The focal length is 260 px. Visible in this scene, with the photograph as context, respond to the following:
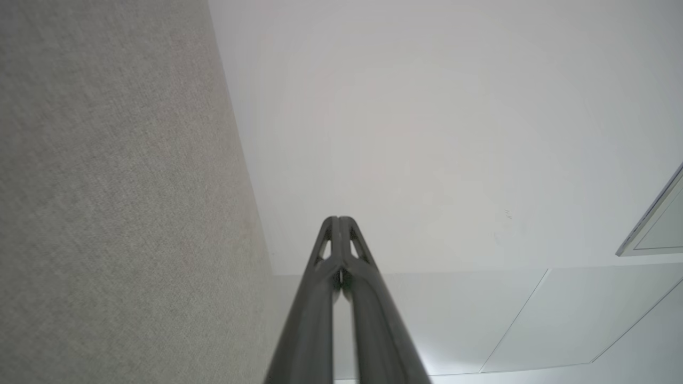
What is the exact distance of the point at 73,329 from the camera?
140mm

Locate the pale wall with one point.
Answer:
(427, 133)

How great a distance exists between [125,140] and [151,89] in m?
0.052

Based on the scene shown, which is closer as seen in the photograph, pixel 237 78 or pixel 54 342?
pixel 54 342

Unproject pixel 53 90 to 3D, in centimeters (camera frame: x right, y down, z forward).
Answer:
(-15.1, -4.8, 13.1)

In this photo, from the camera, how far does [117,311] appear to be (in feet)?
0.550

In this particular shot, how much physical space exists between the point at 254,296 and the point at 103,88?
36.1cm

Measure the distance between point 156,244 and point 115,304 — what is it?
4.8cm

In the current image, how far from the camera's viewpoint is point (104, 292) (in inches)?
6.22

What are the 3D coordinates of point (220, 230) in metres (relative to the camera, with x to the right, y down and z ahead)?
(-0.140, 0.057, 0.308)

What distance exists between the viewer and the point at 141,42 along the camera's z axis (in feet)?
0.641

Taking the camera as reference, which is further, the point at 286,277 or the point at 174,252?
the point at 286,277

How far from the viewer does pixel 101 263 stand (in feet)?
0.512

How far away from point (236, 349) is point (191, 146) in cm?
27.3

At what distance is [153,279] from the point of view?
0.652 feet

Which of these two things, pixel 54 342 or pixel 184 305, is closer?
pixel 54 342

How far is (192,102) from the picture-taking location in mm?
265

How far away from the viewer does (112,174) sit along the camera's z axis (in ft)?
0.547
